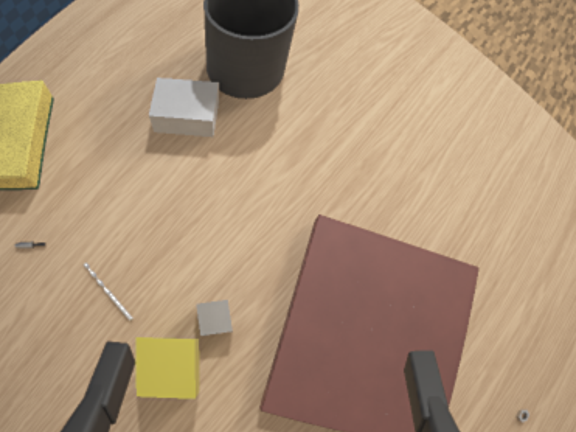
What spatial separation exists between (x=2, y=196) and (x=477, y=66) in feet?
1.914

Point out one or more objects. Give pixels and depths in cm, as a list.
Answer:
- plug [28,244]: 38.5 cm
- box [367,331]: 38.9 cm
- mug [252,16]: 44.9 cm
- sponge [11,137]: 37.9 cm
- block [215,317]: 37.2 cm

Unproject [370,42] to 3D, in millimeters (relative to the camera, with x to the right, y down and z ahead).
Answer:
(99, -210, 505)

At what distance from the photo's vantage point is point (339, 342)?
384mm

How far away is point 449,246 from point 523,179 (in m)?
0.142

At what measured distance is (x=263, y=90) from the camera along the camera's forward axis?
1.493 feet

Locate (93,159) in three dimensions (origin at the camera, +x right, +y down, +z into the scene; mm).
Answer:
(-198, -58, 423)

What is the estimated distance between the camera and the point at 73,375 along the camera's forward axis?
0.366 m

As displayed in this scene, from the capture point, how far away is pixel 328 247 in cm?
40.6

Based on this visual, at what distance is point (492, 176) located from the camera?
18.84 inches

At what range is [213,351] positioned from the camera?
390 millimetres

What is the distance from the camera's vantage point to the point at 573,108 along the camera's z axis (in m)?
1.352

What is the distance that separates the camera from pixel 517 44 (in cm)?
138.9
